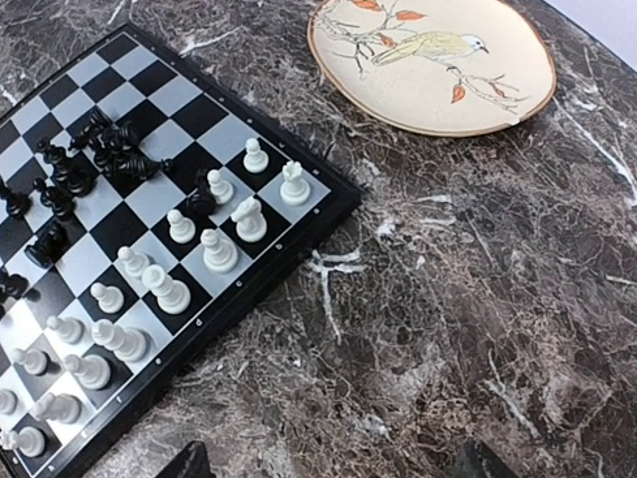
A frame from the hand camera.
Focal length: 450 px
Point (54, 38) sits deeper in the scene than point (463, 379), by 0.14 meters.
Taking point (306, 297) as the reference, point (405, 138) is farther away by 0.05 meters.
